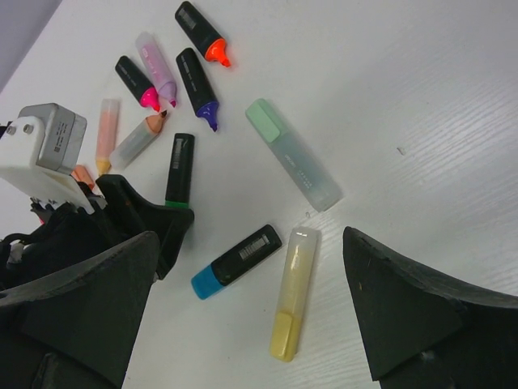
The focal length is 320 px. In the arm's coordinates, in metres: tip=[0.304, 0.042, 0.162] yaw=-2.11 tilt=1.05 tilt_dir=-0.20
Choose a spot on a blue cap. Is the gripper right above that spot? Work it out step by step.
Blue cap: at (205, 284)
Going straight down, the gripper lands at: (337, 230)
Gap right in the image: about -0.129 m
Gap up in the image: about -0.053 m
Image right, in the arm's axes = (cos(yaw), sin(yaw)) = (cos(-2.11), sin(-2.11)) = (-0.513, -0.858)
Image up, in the arm's axes = (-sin(yaw), cos(yaw)) = (0.858, -0.513)
Move = gap right * image right + gap up * image up = -0.129 * (-0.513, -0.858) + (-0.053) * (0.858, -0.513) = (0.021, 0.138) m
Goal = tip + move = (0.304, 0.042) + (0.021, 0.138) = (0.325, 0.180) m
Distance to move = sqrt(0.021^2 + 0.138^2) = 0.140 m
Lined up (within 0.02 m)? 0.140 >= 0.02, so no
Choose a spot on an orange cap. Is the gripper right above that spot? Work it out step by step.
Orange cap: at (214, 53)
Going straight down, the gripper lands at: (337, 230)
Gap right in the image: about -0.111 m
Gap up in the image: about 0.175 m
Image right, in the arm's axes = (cos(yaw), sin(yaw)) = (cos(-2.11), sin(-2.11)) = (-0.513, -0.858)
Image up, in the arm's axes = (-sin(yaw), cos(yaw)) = (0.858, -0.513)
Move = gap right * image right + gap up * image up = -0.111 * (-0.513, -0.858) + 0.175 * (0.858, -0.513) = (0.207, 0.005) m
Goal = tip + move = (0.304, 0.042) + (0.207, 0.005) = (0.511, 0.047) m
Distance to move = sqrt(0.207^2 + 0.005^2) = 0.207 m
Lined up (within 0.02 m)? 0.207 >= 0.02, so no
